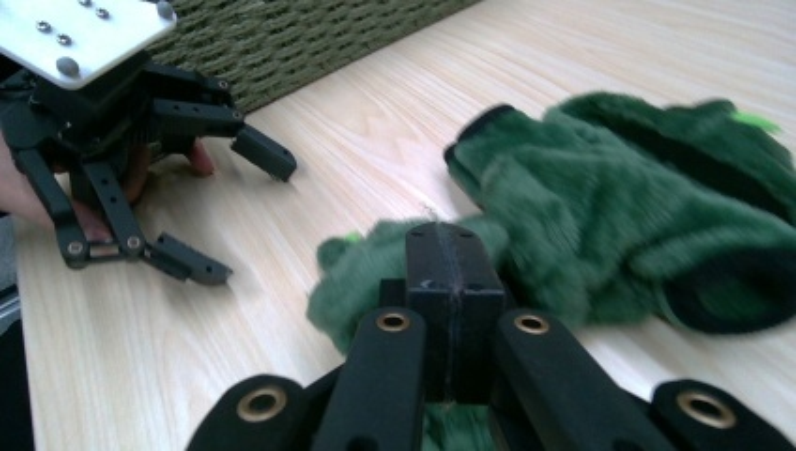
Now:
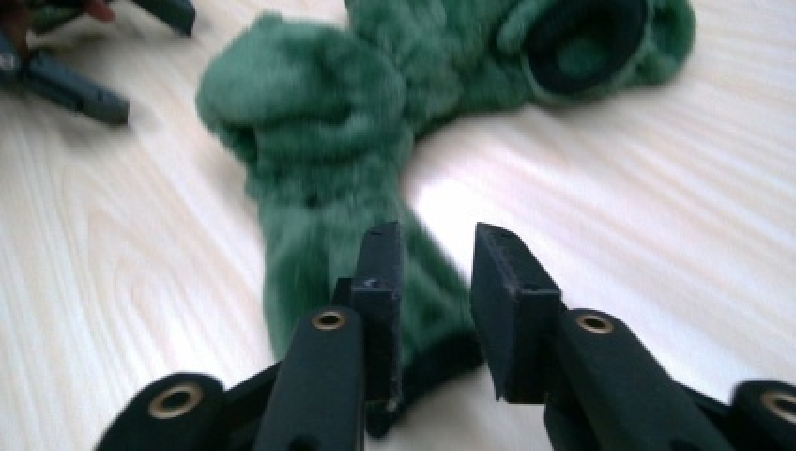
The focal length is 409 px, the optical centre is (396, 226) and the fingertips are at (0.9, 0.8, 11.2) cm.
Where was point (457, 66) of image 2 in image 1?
[591, 291]
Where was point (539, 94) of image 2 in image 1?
[673, 320]
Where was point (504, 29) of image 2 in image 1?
[642, 258]
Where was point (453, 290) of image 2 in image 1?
out of view
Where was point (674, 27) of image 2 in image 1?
out of view
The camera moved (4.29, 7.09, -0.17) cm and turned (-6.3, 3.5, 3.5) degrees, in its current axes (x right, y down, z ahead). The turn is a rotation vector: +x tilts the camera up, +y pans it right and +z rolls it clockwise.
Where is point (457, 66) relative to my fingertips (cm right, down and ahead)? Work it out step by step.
Same point in image 1: (591, 291)
Lens distortion: small
Without the rotation = (591, 291) rotated by (6.3, -3.5, -3.5) degrees = (562, 234)
Shift in y = 234 − 66 = 168 px
Pixels from centre = 234 − 226 = 8 px
Depth = (focal length × move down − pixels from centre × move ahead) ÷ shift = (409 × 7.09 − 8 × (-0.17)) ÷ 168 = (2899.81 − (-1.36)) ÷ 168 = 2901.17 ÷ 168 = 17.3 cm
Right of the camera = (x − centre x) × depth ÷ focal length = (457 − 396) × 17.3 ÷ 409 = 2.6 cm
Down from the camera = (y − centre y) × depth ÷ focal length = (66 − 226) × 17.3 ÷ 409 = -6.8 cm
Offset = (right, down, depth) − fingertips = (2.6, -6.8, 17.3) − (0.9, 0.8, 11.2) = (1.7, -7.6, 6.1) cm
Between the fingers? no
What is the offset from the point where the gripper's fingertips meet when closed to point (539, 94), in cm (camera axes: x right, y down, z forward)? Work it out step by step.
Same point in image 1: (673, 320)
Lens distortion: small
Without the rotation = (673, 320) rotated by (6.3, -3.5, -3.5) degrees = (637, 256)
Shift in y = 256 − 94 = 162 px
Pixels from centre = 256 − 226 = 30 px
Depth = (focal length × move down − pixels from centre × move ahead) ÷ shift = (409 × 7.09 − 30 × (-0.17)) ÷ 162 = (2899.81 − (-5.1)) ÷ 162 = 2904.91 ÷ 162 = 17.9 cm
Right of the camera = (x − centre x) × depth ÷ focal length = (539 − 396) × 17.9 ÷ 409 = 6.3 cm
Down from the camera = (y − centre y) × depth ÷ focal length = (94 − 226) × 17.9 ÷ 409 = -5.8 cm
Offset = (right, down, depth) − fingertips = (6.3, -5.8, 17.9) − (0.9, 0.8, 11.2) = (5.4, -6.6, 6.7) cm
Between the fingers? no
